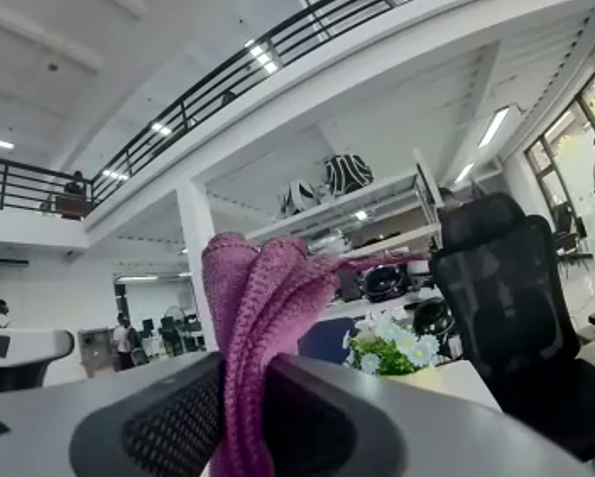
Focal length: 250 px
1. Has the cloth at [252, 372] got more than 4 cm of space between it and the camera? Reply YES or NO.
YES
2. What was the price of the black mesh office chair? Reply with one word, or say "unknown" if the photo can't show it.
Unknown
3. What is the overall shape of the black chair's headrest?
It is a wide, rounded rectangle.
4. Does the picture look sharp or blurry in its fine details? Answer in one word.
Blurry
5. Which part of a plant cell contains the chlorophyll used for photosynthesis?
Chlorophyll is found in the chloroplasts.
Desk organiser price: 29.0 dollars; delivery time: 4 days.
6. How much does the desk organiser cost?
The desk organiser costs 29.0 dollars.
